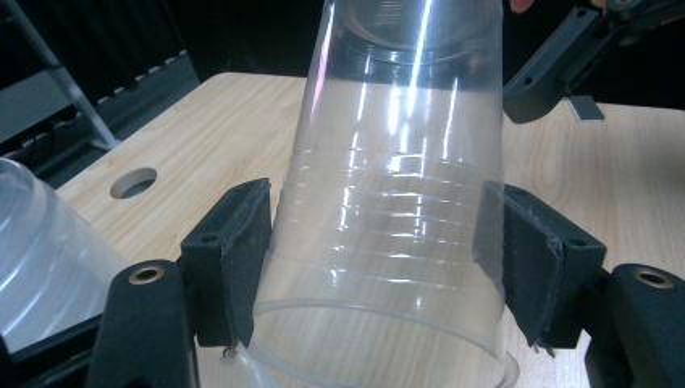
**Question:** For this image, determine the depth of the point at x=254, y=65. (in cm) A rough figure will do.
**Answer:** Approximately 142 cm

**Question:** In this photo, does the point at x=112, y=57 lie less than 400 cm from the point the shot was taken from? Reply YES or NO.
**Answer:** YES

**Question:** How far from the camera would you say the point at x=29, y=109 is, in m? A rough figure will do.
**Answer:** Approximately 1.35 m

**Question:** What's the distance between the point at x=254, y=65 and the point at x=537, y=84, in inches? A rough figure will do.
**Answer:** Approximately 57 in

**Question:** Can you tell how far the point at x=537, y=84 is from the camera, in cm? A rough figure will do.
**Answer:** Approximately 12 cm

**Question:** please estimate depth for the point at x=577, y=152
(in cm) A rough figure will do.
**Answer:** Approximately 32 cm

